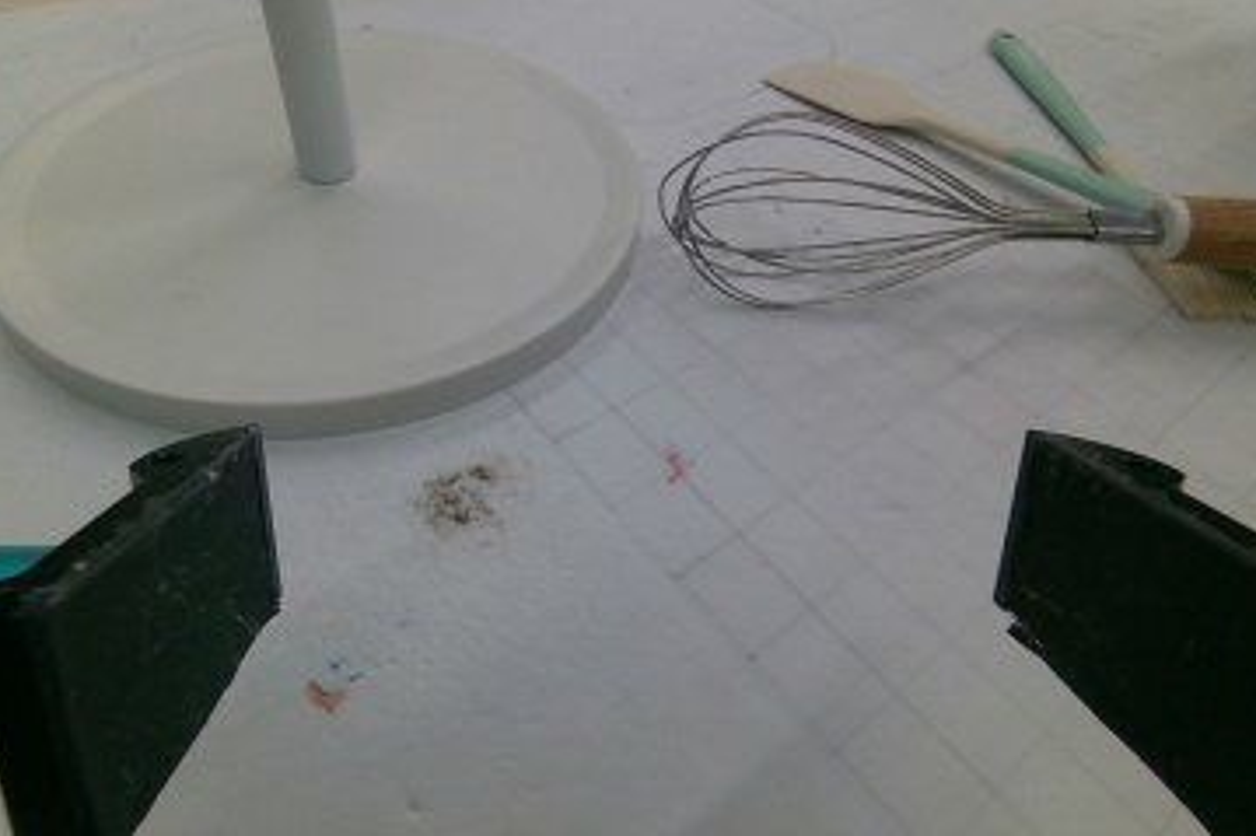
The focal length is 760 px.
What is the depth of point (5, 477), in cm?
18.2
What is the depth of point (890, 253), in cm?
25.8
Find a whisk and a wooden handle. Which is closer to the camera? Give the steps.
Whisk: pixel (802, 232), depth ≈ 26.3 cm
Wooden handle: pixel (1247, 232), depth ≈ 22.9 cm
Depths: 22.9 < 26.3
Closer: wooden handle
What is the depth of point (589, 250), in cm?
23.3
